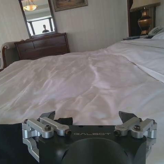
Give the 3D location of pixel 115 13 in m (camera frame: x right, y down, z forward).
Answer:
(0.802, -1.669, 3.263)

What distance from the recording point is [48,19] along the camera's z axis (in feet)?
10.516

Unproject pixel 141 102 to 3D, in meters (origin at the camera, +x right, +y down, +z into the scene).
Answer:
(0.175, 0.062, 0.392)

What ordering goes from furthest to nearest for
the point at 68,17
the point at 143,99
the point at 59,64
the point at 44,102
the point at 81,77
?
the point at 68,17 → the point at 59,64 → the point at 81,77 → the point at 44,102 → the point at 143,99

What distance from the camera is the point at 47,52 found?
9.903 ft

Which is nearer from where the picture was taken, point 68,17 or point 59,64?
point 59,64

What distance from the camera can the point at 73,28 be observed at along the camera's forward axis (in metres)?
3.335

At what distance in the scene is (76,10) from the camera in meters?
3.197

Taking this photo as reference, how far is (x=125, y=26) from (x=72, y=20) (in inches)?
52.15

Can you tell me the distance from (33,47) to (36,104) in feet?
8.990

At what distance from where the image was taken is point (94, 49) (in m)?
3.526

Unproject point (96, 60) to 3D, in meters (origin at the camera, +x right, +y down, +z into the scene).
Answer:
(0.115, -0.171, 1.065)

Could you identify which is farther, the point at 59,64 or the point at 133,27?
the point at 133,27

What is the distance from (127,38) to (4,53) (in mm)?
2403

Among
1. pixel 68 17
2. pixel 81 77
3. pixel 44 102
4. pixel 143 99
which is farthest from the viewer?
pixel 68 17

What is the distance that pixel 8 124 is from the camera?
0.376 metres

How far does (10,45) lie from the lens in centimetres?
280.0

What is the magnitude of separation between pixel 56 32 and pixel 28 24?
2.321 feet

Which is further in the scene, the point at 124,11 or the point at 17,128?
the point at 124,11

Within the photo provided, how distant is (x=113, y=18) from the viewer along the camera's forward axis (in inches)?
129.95

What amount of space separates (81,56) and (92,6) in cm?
243.9

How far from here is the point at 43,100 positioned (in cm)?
54.1

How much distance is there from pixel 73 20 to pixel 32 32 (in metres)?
1.053
